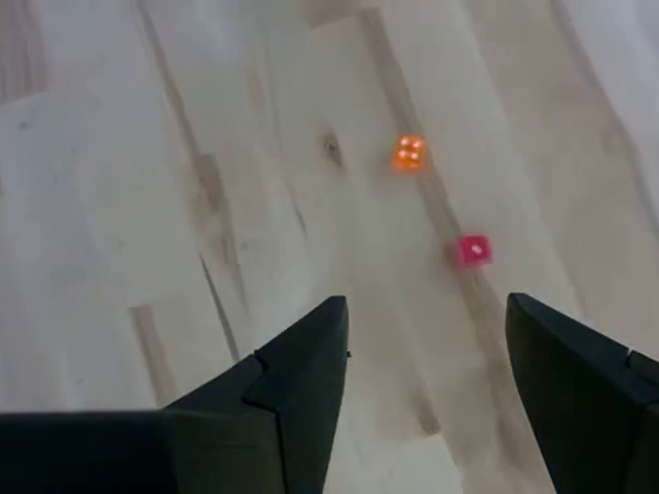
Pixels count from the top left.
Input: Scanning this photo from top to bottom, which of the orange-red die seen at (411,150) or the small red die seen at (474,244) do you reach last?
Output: the small red die
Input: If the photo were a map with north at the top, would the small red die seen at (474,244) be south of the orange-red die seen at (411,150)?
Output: yes
